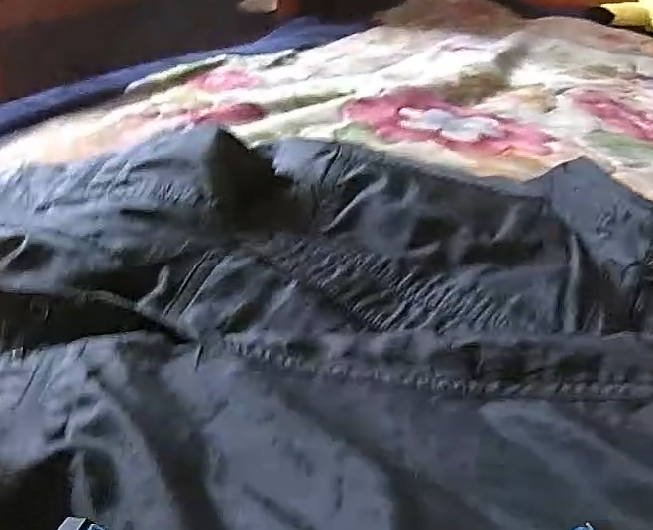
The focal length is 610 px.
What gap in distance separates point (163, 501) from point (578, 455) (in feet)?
0.442

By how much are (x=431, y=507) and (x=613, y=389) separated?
0.322 ft

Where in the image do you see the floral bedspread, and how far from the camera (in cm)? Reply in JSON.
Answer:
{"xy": [540, 100], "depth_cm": 72.1}

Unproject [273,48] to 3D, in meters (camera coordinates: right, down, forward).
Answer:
(-0.080, -0.334, 0.903)

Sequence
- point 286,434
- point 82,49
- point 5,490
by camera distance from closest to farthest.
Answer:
point 5,490, point 286,434, point 82,49

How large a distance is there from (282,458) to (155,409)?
0.139 ft

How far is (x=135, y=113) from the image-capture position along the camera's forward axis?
561 millimetres

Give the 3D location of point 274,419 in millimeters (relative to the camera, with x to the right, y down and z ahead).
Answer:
(-16, 48, 188)

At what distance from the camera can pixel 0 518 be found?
0.137 meters

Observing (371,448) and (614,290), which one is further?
(614,290)

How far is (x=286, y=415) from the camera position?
7.53 inches

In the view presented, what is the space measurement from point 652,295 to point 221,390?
233 mm

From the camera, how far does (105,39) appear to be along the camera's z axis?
1.229 metres

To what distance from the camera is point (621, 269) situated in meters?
0.314

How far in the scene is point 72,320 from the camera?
0.776 ft

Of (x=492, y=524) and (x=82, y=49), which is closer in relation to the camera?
(x=492, y=524)

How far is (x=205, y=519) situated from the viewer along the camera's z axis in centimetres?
14.7

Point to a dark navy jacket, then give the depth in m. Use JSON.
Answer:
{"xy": [441, 439], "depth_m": 0.194}

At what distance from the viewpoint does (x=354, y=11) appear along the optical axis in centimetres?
128.4
